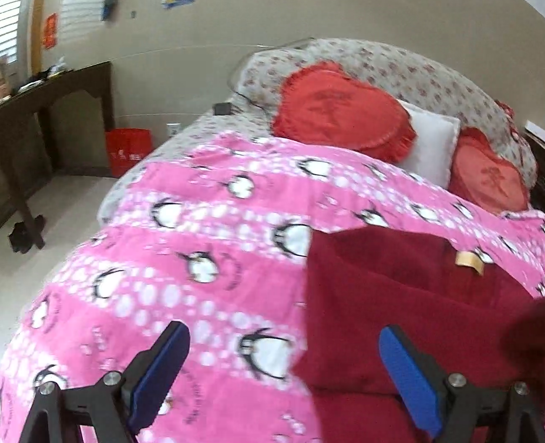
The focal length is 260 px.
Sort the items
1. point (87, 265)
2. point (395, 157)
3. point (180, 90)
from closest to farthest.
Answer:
point (87, 265) → point (395, 157) → point (180, 90)

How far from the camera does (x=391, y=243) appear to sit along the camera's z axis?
267 millimetres

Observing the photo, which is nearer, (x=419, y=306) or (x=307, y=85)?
(x=419, y=306)

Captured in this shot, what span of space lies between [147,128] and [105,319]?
4.796 feet

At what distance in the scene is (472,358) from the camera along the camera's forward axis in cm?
19.3

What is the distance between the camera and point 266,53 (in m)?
0.822

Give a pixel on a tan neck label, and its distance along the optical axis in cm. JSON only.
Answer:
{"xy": [470, 260], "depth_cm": 25.5}

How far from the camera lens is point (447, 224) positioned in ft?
1.081

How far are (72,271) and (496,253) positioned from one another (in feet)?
1.996

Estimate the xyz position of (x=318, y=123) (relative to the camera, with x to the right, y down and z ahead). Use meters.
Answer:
(0.125, -0.273, 0.672)

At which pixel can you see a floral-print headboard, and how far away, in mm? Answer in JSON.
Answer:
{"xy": [420, 75], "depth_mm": 704}

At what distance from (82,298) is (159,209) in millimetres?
167

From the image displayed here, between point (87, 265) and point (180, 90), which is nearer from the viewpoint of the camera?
point (87, 265)

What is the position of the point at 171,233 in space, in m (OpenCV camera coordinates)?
(-0.125, 0.013, 0.304)

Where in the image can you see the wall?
[231, 8]

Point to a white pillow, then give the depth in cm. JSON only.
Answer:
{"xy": [433, 142], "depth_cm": 66.9}

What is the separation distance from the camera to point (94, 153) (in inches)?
57.24

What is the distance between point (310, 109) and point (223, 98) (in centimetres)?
67.0

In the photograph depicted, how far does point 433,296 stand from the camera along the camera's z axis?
9.43 inches

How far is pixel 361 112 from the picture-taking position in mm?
637

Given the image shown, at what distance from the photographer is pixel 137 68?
113.3 cm

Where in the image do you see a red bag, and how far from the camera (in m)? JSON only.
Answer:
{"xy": [128, 149], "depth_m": 1.352}

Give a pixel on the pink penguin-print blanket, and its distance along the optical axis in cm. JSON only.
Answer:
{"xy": [168, 282], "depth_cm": 24.0}
